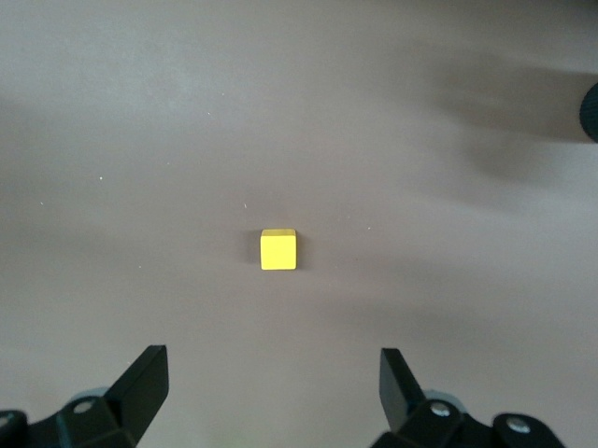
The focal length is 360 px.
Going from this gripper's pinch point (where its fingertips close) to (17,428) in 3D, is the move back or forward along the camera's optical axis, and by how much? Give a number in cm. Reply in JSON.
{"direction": "back", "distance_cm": 6.6}

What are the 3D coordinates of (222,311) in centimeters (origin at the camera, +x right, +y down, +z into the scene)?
(-12.7, 13.8, 58.2)

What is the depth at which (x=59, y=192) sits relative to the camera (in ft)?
1.79

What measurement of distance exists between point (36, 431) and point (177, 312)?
0.50m

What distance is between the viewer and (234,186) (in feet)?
1.78

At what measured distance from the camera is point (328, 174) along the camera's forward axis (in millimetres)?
538

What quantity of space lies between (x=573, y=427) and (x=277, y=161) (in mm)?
677

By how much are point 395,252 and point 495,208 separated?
164 mm

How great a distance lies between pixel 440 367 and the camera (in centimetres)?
59.9

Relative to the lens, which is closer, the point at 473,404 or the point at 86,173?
the point at 86,173

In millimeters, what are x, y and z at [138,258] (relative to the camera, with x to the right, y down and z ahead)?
(-255, 51, 565)

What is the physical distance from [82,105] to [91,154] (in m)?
0.07

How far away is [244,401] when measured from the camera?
2.015ft

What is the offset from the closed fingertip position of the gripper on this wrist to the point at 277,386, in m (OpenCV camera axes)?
(-0.029, 0.213, 0.444)

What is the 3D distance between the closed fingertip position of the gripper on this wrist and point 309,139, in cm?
40.9

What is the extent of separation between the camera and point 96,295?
1.895 feet

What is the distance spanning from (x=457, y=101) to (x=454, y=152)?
7.3cm

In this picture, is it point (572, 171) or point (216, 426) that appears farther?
point (216, 426)

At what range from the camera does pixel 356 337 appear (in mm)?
590

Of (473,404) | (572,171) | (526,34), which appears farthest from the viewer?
(473,404)

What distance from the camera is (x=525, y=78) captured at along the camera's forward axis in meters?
0.51

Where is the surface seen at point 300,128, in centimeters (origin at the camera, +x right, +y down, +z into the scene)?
(-0.1, -14.1, 52.5)

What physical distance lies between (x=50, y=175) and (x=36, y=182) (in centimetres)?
2.5

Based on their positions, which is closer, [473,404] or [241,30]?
[241,30]

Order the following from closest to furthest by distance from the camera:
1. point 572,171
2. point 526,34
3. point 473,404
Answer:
point 526,34 < point 572,171 < point 473,404

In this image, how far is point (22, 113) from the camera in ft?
1.71

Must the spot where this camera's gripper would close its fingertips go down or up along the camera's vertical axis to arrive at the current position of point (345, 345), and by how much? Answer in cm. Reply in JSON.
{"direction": "down", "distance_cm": 13.8}
